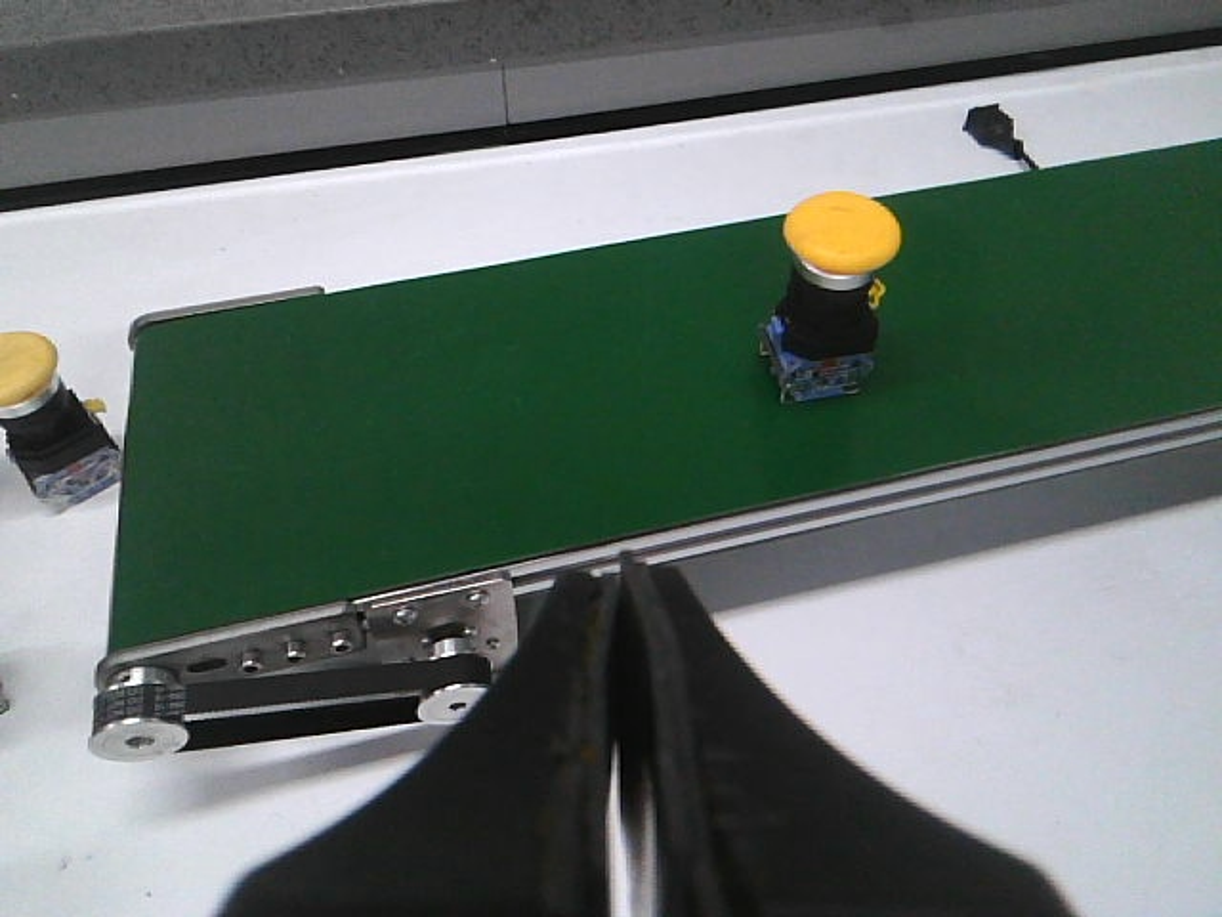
* **the yellow button at pixel [837, 230] breadth (inches):** 1.5
* **range the green conveyor belt at pixel [350, 444] to the yellow button at pixel [837, 230] (inches):** 7.6
* **distance camera to the green conveyor belt at pixel [350, 444] (inches):** 13.9
